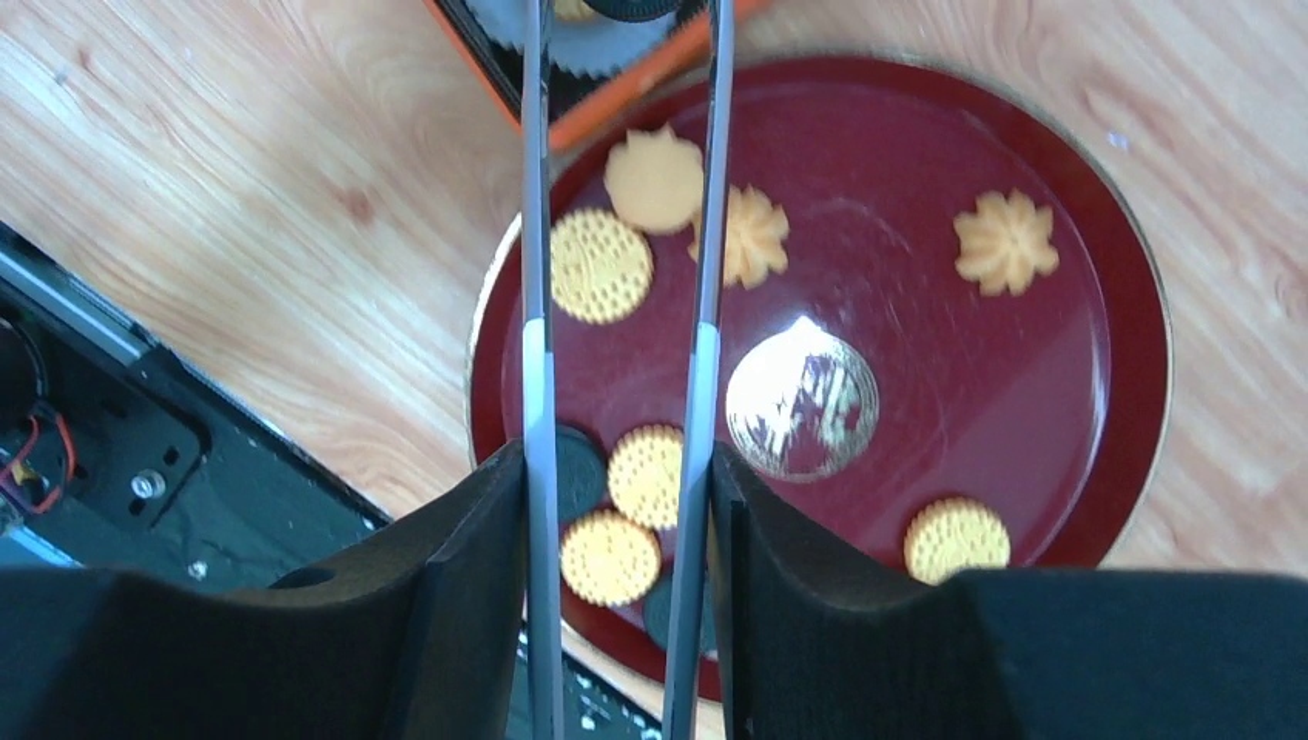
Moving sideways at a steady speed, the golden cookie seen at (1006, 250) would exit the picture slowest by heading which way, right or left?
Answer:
left
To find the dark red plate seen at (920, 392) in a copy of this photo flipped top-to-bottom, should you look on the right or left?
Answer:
right
